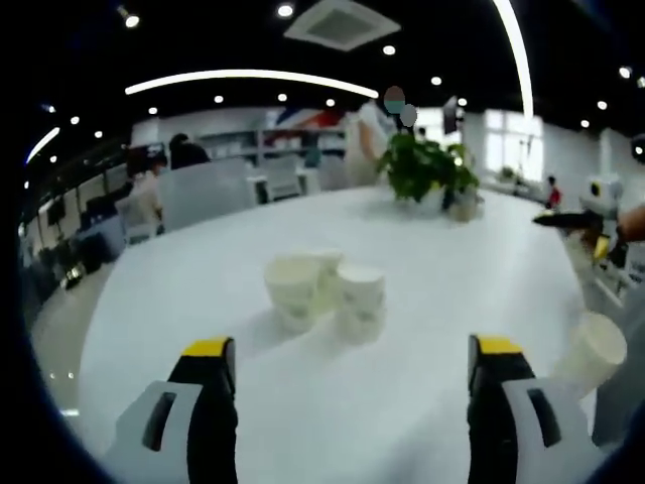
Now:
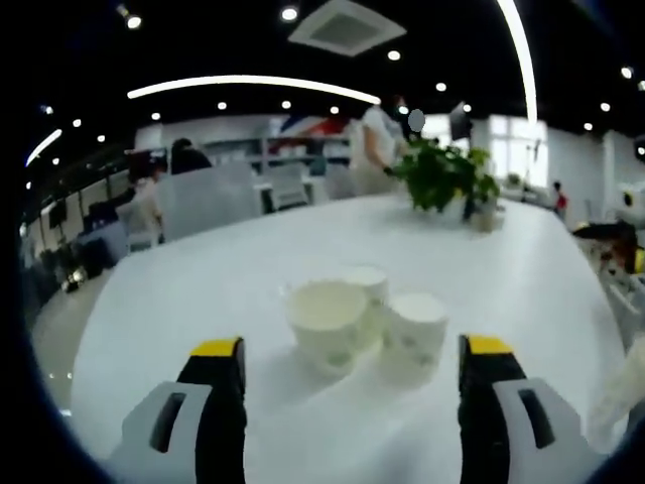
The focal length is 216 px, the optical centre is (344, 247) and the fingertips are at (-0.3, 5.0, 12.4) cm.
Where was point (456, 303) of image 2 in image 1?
[430, 291]
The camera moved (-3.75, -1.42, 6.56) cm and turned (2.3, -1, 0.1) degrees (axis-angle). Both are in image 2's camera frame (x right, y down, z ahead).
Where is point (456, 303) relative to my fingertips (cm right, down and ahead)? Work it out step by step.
Match in image 1: (430, 291)
Lens distortion: too large to triangulate
Estimated depth ≈ 29.3 cm
Right of the camera ≈ 17.3 cm
Down from the camera ≈ 8.5 cm
From the fingertips = (right, down, depth) - fingertips = (17.3, 8.5, 29.3) - (-0.3, 5.0, 12.4) = (17.6, 3.5, 16.9) cm
Between the fingers? no
